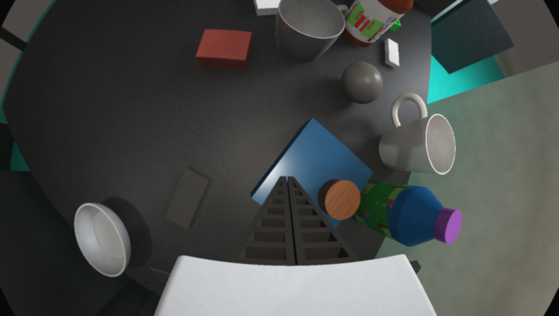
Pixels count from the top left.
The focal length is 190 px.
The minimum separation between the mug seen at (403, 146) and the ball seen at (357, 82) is 24 millimeters.
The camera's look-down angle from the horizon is 81°.
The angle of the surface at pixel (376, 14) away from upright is 0°.
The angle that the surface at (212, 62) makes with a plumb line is 0°.
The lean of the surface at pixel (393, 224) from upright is 0°.
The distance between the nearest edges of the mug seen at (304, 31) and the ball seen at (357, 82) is 34 millimeters.
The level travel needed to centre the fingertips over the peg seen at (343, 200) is 66 millimeters.
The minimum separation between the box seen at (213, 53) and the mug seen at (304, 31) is 30 millimeters.
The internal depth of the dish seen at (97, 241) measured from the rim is 31 millimeters.
